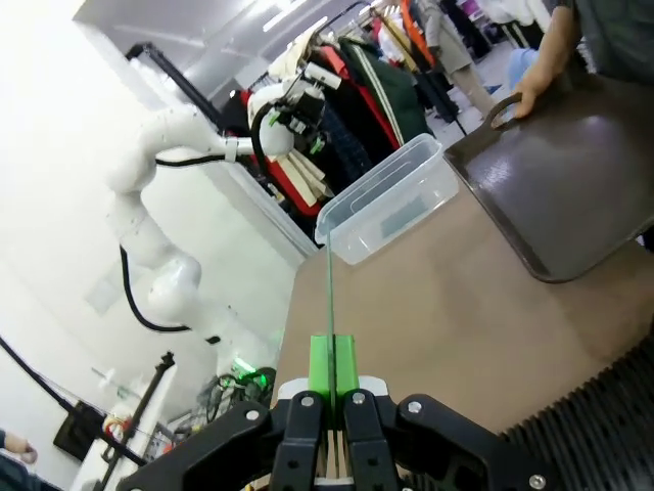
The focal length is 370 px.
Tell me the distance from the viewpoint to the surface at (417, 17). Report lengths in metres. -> approximately 2.680 metres
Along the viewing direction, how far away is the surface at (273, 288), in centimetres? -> approximately 213.6 centimetres
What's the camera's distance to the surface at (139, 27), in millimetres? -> approximately 2166 millimetres
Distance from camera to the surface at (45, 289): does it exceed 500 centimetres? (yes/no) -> no
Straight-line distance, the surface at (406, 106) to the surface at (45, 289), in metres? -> approximately 2.785 metres
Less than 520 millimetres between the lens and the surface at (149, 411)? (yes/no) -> no
